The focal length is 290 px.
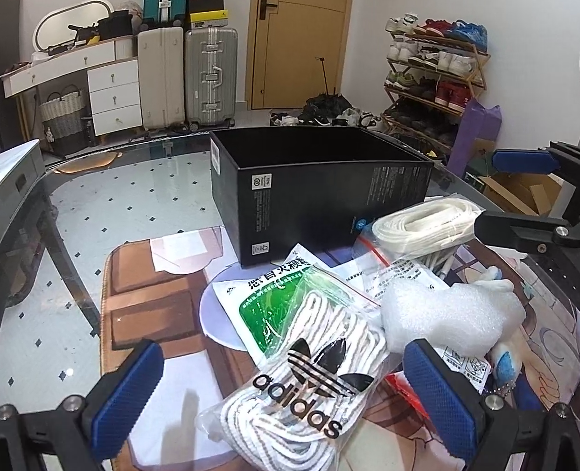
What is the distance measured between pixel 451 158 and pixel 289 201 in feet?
4.915

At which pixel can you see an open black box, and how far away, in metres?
(324, 181), 0.194 metres

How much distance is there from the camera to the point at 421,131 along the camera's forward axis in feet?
4.969

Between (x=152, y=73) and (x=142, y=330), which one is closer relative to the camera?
(x=142, y=330)

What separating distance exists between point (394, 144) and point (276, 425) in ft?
0.863

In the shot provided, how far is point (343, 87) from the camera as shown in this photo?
7.869ft

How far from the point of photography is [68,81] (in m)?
1.248

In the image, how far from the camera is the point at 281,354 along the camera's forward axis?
0.129 metres

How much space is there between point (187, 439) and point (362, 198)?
0.652 ft

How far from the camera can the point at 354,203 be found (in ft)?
0.707

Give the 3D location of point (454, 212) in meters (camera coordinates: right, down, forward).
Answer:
(0.120, -0.019, 0.184)

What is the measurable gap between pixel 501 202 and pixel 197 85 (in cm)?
181.5

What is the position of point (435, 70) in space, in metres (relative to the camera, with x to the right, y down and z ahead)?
(0.810, -0.944, 1.266)

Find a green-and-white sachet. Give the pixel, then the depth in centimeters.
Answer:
[272, 302], 17.0 centimeters

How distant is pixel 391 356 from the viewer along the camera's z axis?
0.432 feet

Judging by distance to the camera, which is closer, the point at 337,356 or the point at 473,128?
the point at 337,356

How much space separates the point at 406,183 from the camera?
22.6 centimetres

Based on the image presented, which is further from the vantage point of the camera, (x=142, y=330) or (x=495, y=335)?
(x=142, y=330)

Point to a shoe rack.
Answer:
(431, 74)

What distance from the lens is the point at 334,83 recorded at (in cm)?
238.3
